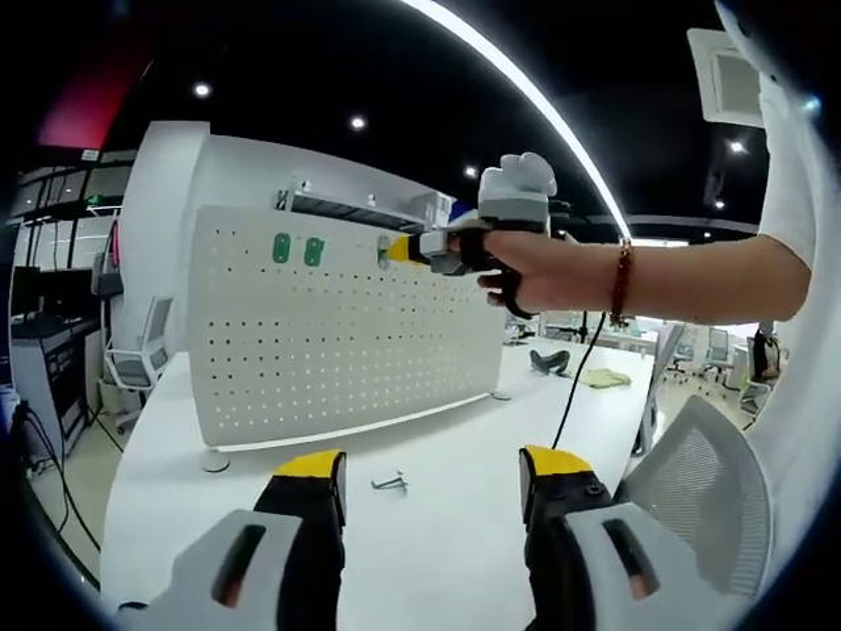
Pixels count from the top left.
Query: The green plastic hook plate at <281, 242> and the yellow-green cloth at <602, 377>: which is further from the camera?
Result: The yellow-green cloth.
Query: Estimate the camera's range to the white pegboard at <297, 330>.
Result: Approximately 39.3 cm.
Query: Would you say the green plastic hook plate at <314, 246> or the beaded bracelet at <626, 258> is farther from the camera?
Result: The green plastic hook plate.
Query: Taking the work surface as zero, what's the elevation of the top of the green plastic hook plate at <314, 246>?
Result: Approximately 33.1 cm.
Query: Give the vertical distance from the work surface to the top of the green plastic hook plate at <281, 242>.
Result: Approximately 33.2 cm.
